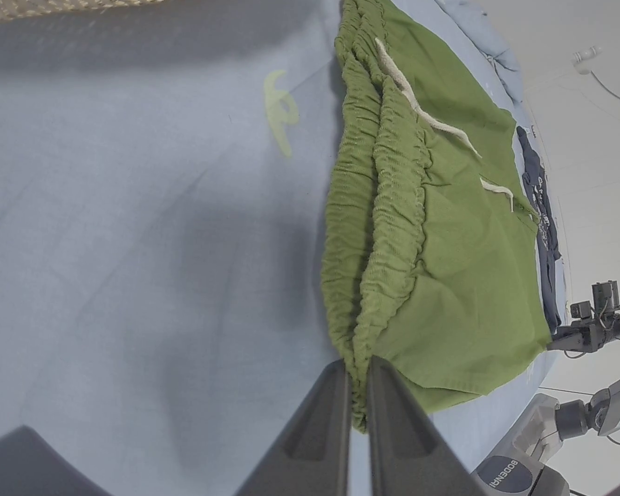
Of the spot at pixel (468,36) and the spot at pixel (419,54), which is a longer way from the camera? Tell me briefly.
It's the spot at pixel (468,36).
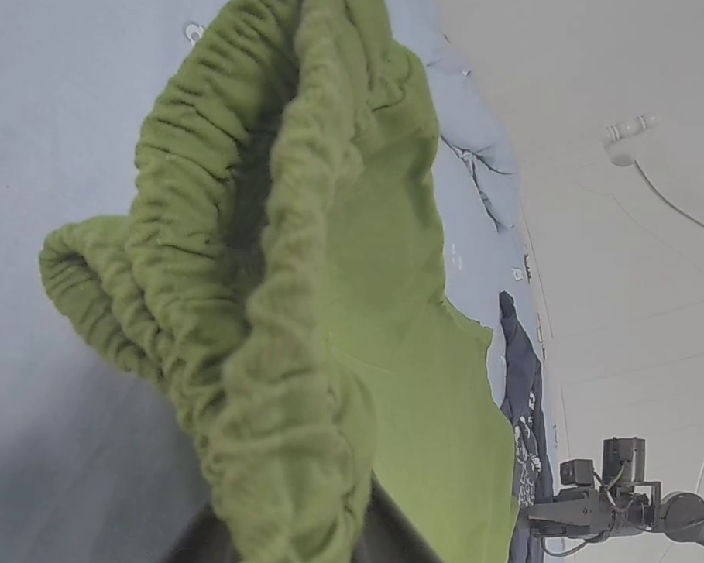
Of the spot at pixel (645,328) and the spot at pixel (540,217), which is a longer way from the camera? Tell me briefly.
It's the spot at pixel (540,217).
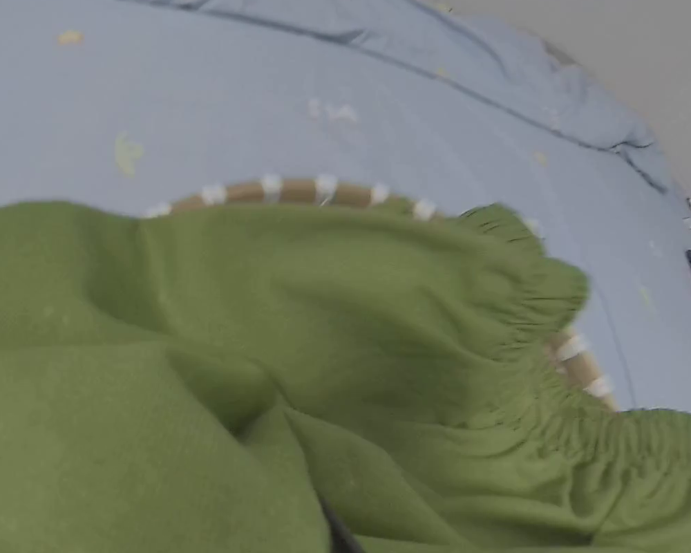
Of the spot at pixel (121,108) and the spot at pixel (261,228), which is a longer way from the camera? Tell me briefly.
It's the spot at pixel (121,108).
